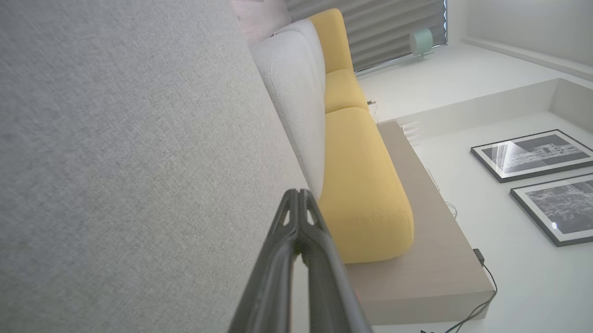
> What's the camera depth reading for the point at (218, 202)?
Seen from the camera, the point at (218, 202) lies at a depth of 21.6 cm.
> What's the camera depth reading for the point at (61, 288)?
Seen from the camera, the point at (61, 288) lies at a depth of 11.0 cm.
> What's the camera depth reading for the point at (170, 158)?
Seen from the camera, the point at (170, 158) lies at a depth of 17.6 cm.
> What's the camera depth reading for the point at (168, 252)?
Seen from the camera, the point at (168, 252) lies at a depth of 16.5 cm.
